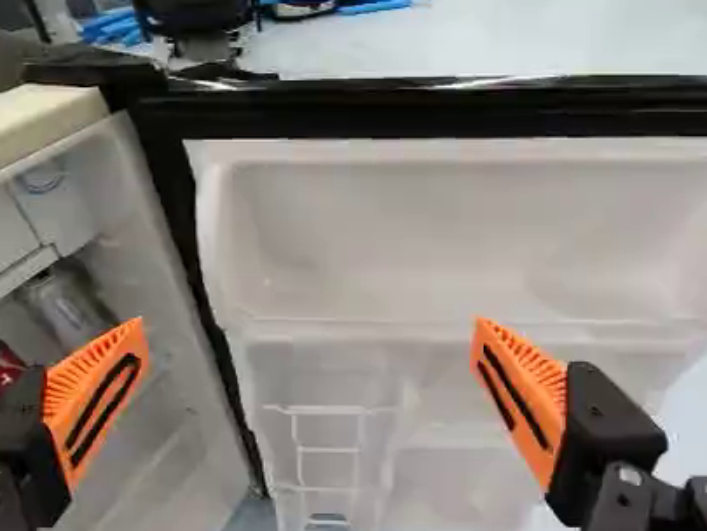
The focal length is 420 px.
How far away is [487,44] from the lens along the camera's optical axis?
2.48 meters

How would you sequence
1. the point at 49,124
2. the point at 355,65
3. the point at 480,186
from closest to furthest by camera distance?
the point at 49,124, the point at 480,186, the point at 355,65

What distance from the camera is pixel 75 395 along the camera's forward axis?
124 millimetres

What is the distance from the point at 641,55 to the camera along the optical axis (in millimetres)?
2408

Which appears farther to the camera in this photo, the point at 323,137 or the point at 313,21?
the point at 313,21

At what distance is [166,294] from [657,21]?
3.69 m

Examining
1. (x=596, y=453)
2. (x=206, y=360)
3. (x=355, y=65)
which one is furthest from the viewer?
(x=355, y=65)

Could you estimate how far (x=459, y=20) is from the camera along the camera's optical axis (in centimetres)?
282.5

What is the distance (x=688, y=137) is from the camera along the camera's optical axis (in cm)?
25.6

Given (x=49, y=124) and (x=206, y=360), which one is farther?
(x=206, y=360)

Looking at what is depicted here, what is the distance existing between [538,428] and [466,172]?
174 mm

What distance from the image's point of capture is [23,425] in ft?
0.35

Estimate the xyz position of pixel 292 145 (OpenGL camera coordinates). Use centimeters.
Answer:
(-3.8, 7.5, -25.3)

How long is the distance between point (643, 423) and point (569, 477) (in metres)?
0.03

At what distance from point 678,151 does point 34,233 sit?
1.526 ft

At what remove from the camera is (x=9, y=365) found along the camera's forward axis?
1.445 feet

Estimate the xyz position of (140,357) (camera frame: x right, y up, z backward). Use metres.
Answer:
(-0.092, -0.040, -0.174)

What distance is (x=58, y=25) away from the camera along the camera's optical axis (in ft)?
7.08

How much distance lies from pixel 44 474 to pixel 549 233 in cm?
31.3

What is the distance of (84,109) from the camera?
0.23 meters

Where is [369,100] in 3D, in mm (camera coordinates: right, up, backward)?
(9, 95, -235)

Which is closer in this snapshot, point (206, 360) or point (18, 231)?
point (18, 231)

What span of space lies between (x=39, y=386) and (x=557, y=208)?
30.2 cm
